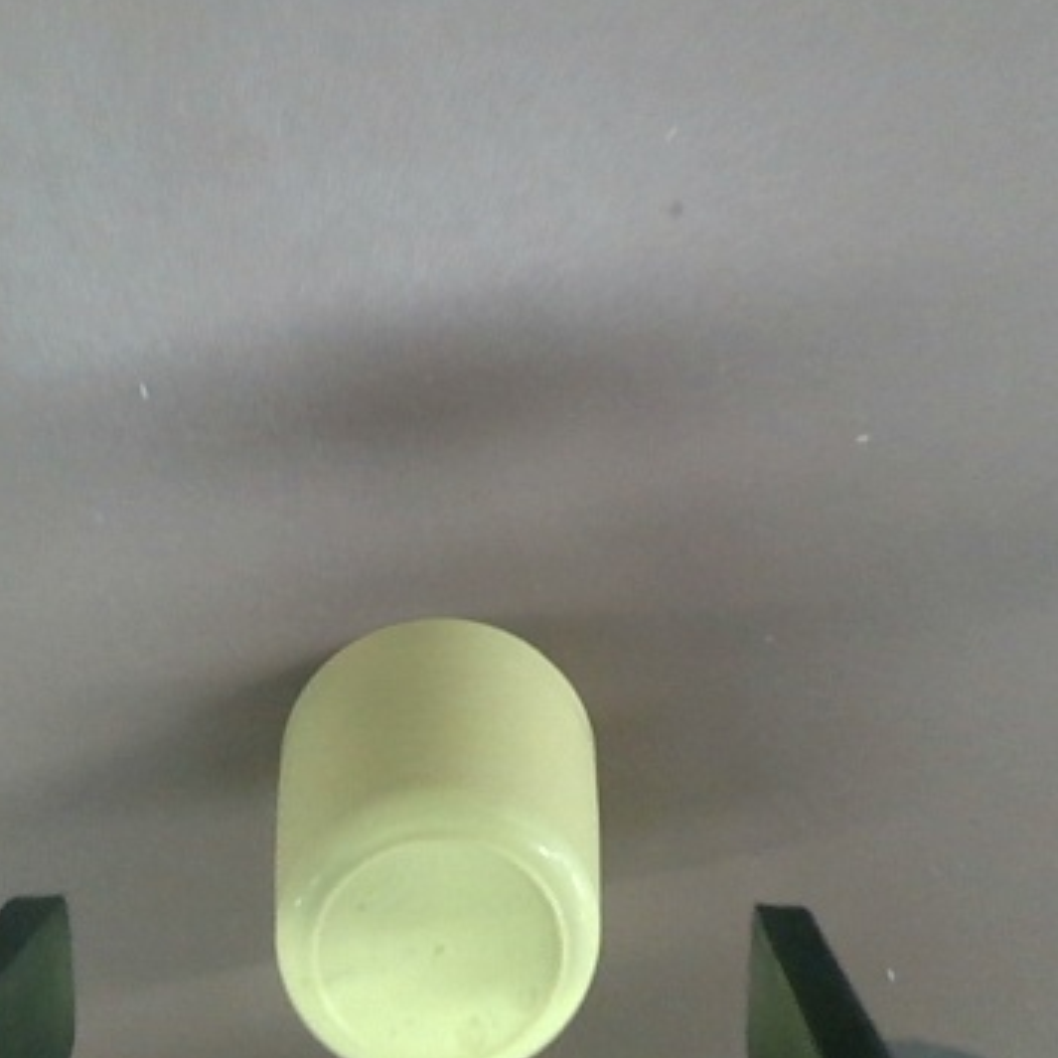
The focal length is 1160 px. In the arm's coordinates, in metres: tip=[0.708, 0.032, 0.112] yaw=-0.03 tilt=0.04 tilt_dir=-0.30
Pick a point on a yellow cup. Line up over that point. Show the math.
Yellow cup: pixel (436, 862)
Spot straight below the gripper: (426, 836)
Gap right in the image ~ 0.002 m
Gap up in the image ~ -0.004 m
Image right, in the arm's axes = (cos(yaw), sin(yaw)) = (cos(-0.03), sin(-0.03)) = (1.000, -0.030)
Image up, in the arm's axes = (-sin(yaw), cos(yaw)) = (0.030, 1.000)
Move = gap right * image right + gap up * image up = 0.002 * (1.000, -0.030) + (-0.004) * (0.030, 1.000) = (0.002, -0.004) m
New position = tip + move = (0.708, 0.032) + (0.002, -0.004) = (0.710, 0.028) m
Length of the move = sqrt(0.002**2 + (-0.004)**2) = 0.004 m
Lined up already (within 0.02 m)? 0.004 < 0.02, so yes
